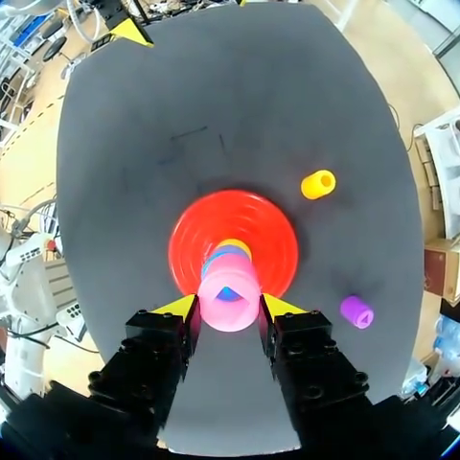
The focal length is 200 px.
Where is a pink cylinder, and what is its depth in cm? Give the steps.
Pixel: (229, 270)
Edge pixels: (197, 292), (261, 292)
Apparent size = 261 - 197 = 64 px
Real size ≈ 3.7 cm
Distance from the camera = focal length · real size / apparent size = 200 · 3.7 / 64 = 11.6 cm
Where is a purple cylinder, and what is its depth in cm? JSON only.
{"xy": [356, 311], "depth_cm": 23.1}
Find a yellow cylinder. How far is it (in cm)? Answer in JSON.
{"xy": [316, 186], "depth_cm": 22.2}
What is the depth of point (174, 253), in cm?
25.7
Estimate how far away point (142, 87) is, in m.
0.27
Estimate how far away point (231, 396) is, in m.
0.28
